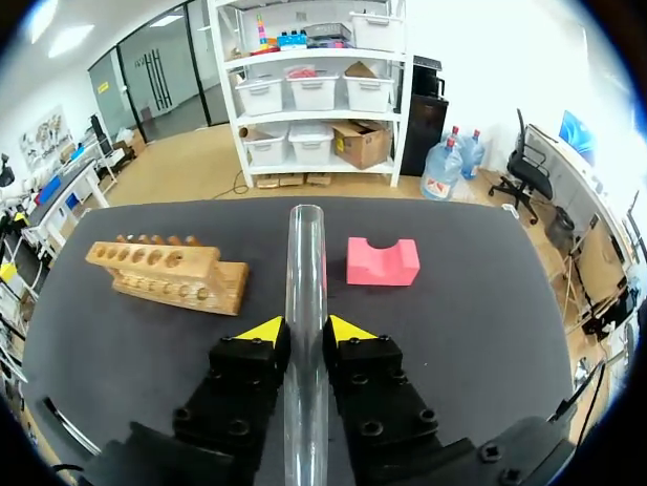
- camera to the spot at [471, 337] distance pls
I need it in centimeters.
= 20.9
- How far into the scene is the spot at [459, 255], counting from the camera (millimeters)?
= 286
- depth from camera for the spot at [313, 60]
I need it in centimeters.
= 126.2
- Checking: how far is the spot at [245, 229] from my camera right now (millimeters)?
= 324
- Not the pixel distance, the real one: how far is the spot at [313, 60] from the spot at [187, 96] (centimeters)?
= 248.9
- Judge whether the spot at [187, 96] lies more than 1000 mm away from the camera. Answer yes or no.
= yes
